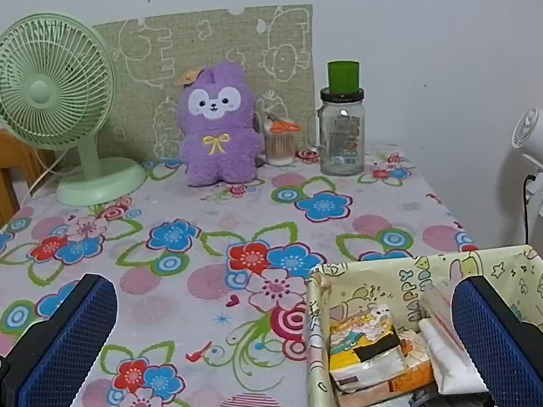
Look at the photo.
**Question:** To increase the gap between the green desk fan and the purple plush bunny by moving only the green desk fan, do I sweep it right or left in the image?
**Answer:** Left.

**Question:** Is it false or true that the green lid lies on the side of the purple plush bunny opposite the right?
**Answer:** False.

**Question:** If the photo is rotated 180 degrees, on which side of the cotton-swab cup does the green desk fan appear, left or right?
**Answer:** Right.

